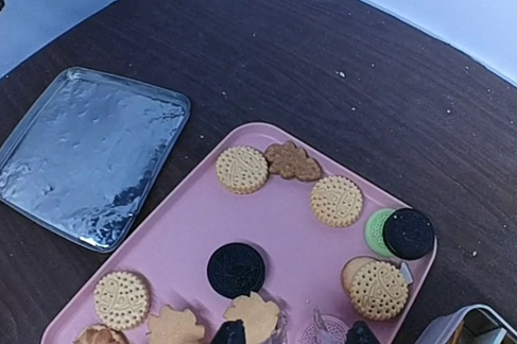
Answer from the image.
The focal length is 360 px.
So, the square foil tray at [76, 167] or the tan cookie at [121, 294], which would you say is farther from the gripper's fingertips?
Answer:
square foil tray
To close up the space between the gripper and the pink tray at [200, 218], which way should the gripper move sideways?
Answer:
left
In the image, should the tan cookie move up or down to reach the pink tray at [200, 218]?
Answer:
up
